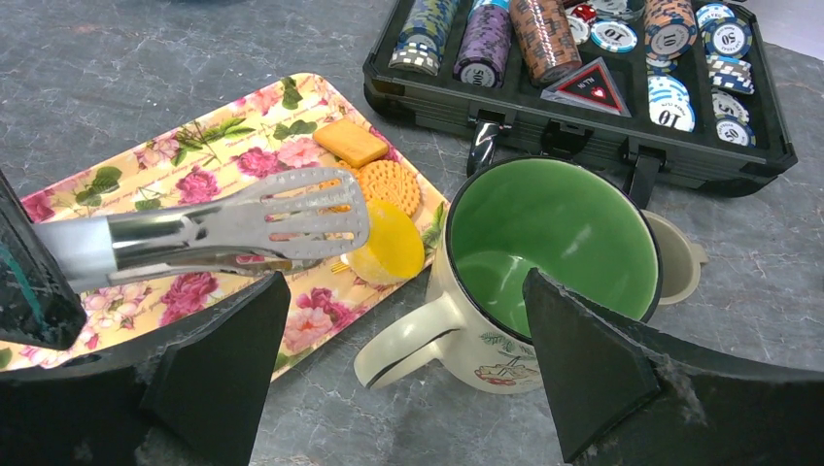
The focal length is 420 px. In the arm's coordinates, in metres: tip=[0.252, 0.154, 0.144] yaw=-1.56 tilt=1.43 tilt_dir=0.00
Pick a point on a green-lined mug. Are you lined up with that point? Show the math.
Green-lined mug: pixel (541, 216)
Going straight down, the gripper lands at: (400, 320)
Offset right in the image ≈ 0.084 m
Offset up in the image ≈ 0.074 m
Image right, in the arm's axes = (cos(yaw), sin(yaw)) = (cos(-1.56), sin(-1.56)) = (0.011, -1.000)
Image up, in the arm's axes = (-sin(yaw), cos(yaw)) = (1.000, 0.011)
Move = offset right × image right + offset up × image up = 0.084 × (0.011, -1.000) + 0.074 × (1.000, 0.011) = (0.075, -0.083) m
Target = tip + move = (0.252, 0.154) + (0.075, -0.083) = (0.327, 0.071) m
Distance to move = √(0.075² + (-0.083)²) = 0.112 m
Lined up (within 0.02 m)? 0.112 ≥ 0.02, so no
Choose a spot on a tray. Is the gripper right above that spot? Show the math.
Tray: pixel (210, 157)
Going straight down, the gripper lands at: (400, 320)
Offset right in the image ≈ -0.149 m
Offset up in the image ≈ 0.161 m
Image right, in the arm's axes = (cos(yaw), sin(yaw)) = (cos(-1.56), sin(-1.56)) = (0.011, -1.000)
Image up, in the arm's axes = (-sin(yaw), cos(yaw)) = (1.000, 0.011)
Move = offset right × image right + offset up × image up = -0.149 × (0.011, -1.000) + 0.161 × (1.000, 0.011) = (0.159, 0.151) m
Target = tip + move = (0.252, 0.154) + (0.159, 0.151) = (0.411, 0.305) m
Distance to move = √(0.159² + 0.151²) = 0.219 m
Lined up (within 0.02 m)? 0.219 ≥ 0.02, so no
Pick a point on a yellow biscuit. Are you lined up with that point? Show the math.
Yellow biscuit: pixel (341, 136)
Going straight down, the gripper lands at: (400, 320)
Offset right in the image ≈ -0.045 m
Offset up in the image ≈ 0.173 m
Image right, in the arm's axes = (cos(yaw), sin(yaw)) = (cos(-1.56), sin(-1.56)) = (0.011, -1.000)
Image up, in the arm's axes = (-sin(yaw), cos(yaw)) = (1.000, 0.011)
Move = offset right × image right + offset up × image up = -0.045 × (0.011, -1.000) + 0.173 × (1.000, 0.011) = (0.173, 0.047) m
Target = tip + move = (0.252, 0.154) + (0.173, 0.047) = (0.425, 0.201) m
Distance to move = √(0.173² + 0.047²) = 0.179 m
Lined up (within 0.02 m)? 0.179 ≥ 0.02, so no
